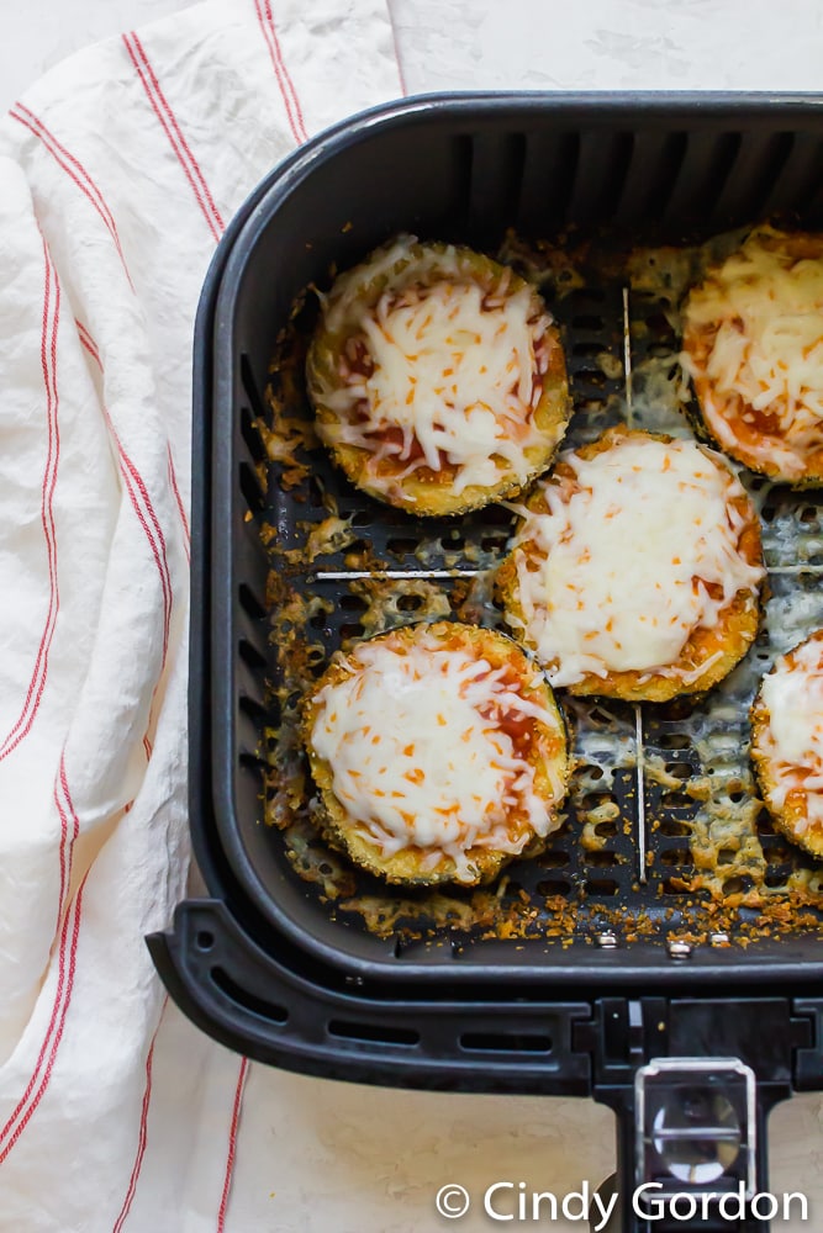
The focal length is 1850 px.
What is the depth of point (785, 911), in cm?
50.9
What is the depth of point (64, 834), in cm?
49.4
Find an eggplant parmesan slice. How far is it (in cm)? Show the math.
Pixel: (437, 379)
Edges: (373, 253), (496, 497)
Size in the image = sqrt((496 - 373)^2 + (497 - 253)^2) = 273 px
Actual size: about 7.6 cm
Distance = focal length * actual size / size in the image = 1850 * 7.6 / 273 = 51.5 cm
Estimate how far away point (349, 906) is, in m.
0.509
